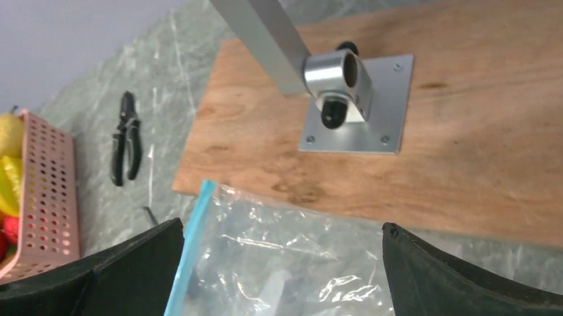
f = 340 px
The wooden board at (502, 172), left of the hand or right of it? -> right
If the end effector travels 50 millimetres straight along where it's pointed, does it stop short of the wooden board? (Y/N) -> Y
